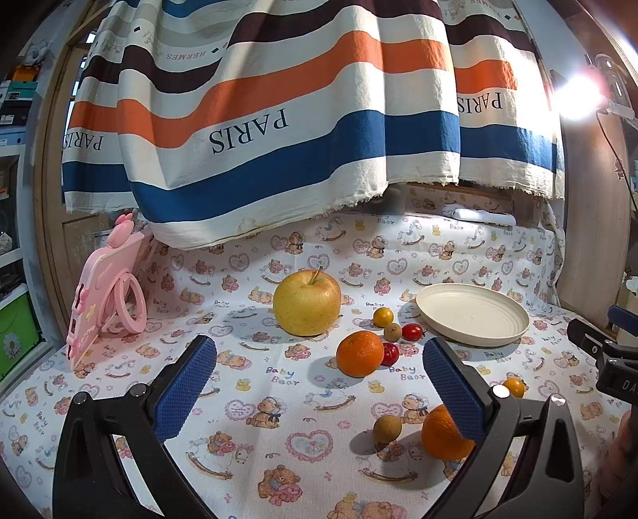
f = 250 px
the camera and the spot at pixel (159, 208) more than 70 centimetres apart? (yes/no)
No

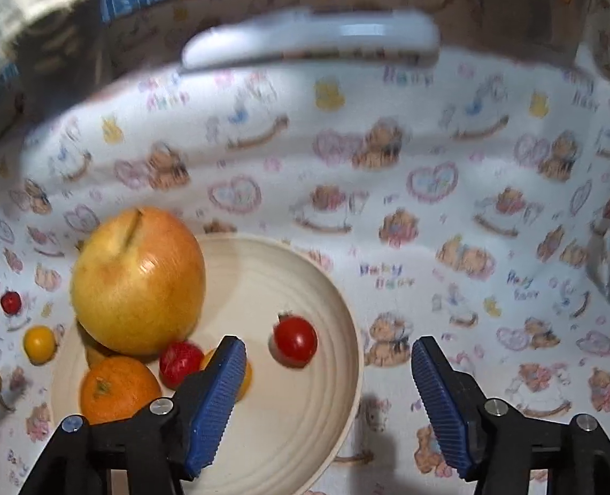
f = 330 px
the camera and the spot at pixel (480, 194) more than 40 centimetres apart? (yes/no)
No

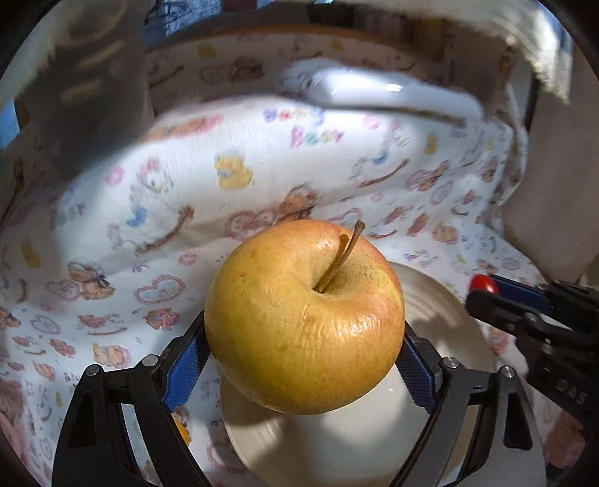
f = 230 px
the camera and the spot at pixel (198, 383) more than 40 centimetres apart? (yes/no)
No

